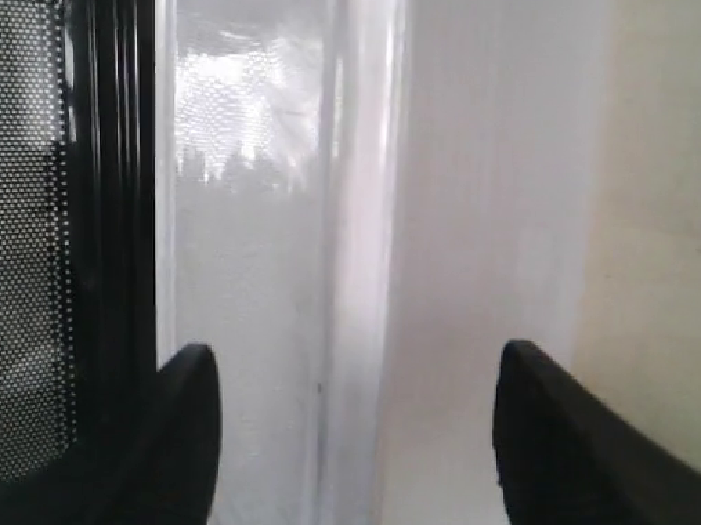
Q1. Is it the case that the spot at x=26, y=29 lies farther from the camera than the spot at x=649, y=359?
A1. yep

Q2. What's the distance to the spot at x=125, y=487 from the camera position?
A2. That's 0.075m.

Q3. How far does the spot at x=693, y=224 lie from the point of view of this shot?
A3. Estimated at 0.129m.

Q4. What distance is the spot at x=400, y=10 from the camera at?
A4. About 0.105m from the camera.

